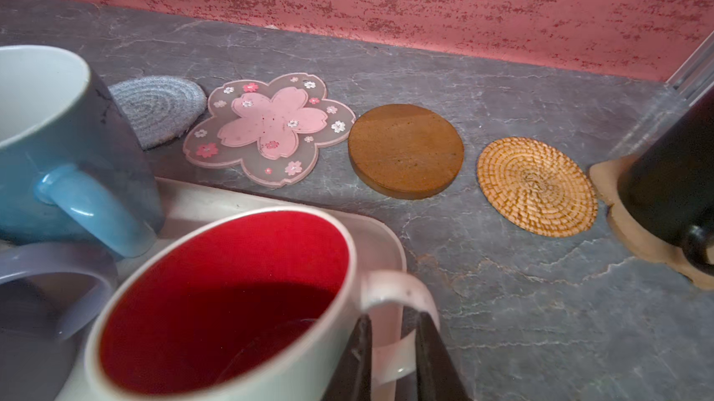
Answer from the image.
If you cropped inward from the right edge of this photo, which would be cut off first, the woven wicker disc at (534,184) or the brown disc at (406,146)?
The woven wicker disc.

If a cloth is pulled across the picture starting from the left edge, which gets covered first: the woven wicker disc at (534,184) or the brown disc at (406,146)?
The brown disc.

